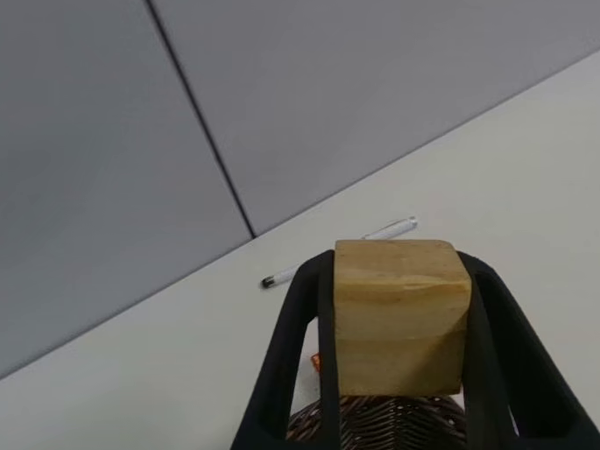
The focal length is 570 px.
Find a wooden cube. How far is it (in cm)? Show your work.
Position in the image: (373, 296)
Endpoints: (335, 317), (466, 317)
Apparent span = 466 - 335 = 131 px
Real span ≈ 2.5 cm
Distance from the camera = focal length × real span / apparent span = 570 × 2.5 / 131 = 10.9 cm
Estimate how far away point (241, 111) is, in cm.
38.0
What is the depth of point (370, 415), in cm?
33.3
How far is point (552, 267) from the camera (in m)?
0.447
